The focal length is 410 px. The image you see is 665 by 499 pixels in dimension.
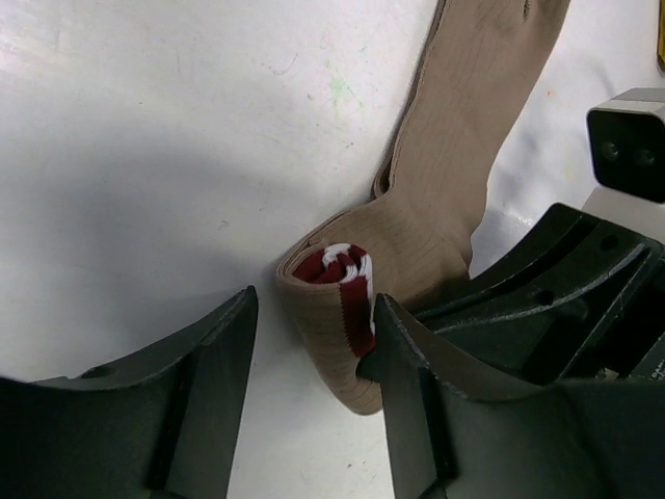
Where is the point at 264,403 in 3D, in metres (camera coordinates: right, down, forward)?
(-0.028, 0.064, 0.170)

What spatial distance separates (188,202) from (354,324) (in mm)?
72

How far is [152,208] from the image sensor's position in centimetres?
12.4

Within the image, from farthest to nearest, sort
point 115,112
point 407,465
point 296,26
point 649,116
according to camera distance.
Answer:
point 649,116 → point 296,26 → point 115,112 → point 407,465

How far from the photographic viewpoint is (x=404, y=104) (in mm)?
179

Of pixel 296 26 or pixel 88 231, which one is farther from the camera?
pixel 296 26

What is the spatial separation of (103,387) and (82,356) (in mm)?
79

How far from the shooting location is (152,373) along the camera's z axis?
0.073 meters

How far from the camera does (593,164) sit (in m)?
0.202

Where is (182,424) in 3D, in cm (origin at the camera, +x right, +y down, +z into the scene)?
(-2.8, 3.2, 7.6)

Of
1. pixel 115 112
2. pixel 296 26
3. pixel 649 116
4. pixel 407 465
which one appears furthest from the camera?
pixel 649 116

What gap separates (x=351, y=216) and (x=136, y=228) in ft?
0.269

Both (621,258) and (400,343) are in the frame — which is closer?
(400,343)

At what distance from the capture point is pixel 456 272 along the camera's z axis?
0.679 ft

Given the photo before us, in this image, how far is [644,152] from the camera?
0.173 m

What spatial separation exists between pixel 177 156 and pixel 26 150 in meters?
0.038

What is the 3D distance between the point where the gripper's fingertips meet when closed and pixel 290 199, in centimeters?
3.9

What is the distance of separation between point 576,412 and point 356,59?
0.152 meters

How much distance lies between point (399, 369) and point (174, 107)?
3.85 inches

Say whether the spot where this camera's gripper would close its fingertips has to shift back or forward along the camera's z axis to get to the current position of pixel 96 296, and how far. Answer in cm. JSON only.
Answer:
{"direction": "back", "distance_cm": 3.0}

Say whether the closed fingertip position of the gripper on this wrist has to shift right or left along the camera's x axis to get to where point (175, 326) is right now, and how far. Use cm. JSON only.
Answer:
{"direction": "left", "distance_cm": 4.7}

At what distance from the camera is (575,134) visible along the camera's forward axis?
0.948 ft

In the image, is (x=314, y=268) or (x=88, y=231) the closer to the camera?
(x=88, y=231)

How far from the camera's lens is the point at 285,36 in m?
0.137

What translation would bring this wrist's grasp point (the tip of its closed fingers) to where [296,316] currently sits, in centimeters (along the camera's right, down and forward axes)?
(-0.7, 0.6, 0.3)

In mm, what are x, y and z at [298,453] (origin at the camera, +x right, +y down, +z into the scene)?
(-15, 95, 191)

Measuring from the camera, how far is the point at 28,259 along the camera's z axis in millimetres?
107
